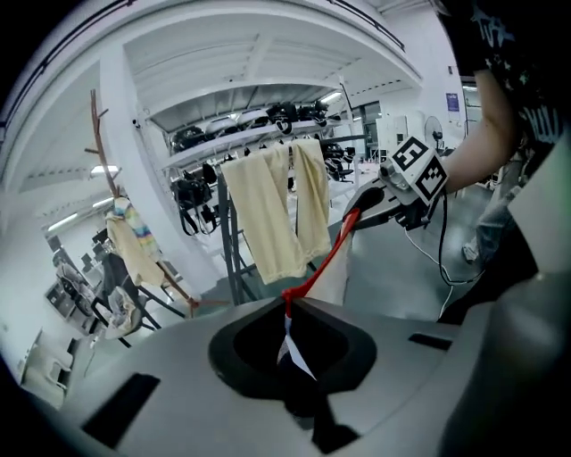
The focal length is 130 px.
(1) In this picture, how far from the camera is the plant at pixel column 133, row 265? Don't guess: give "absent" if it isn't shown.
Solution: absent
(2) Locate a rack with one point. Don't guess: give "absent" if it isn't shown.
Solution: column 233, row 260
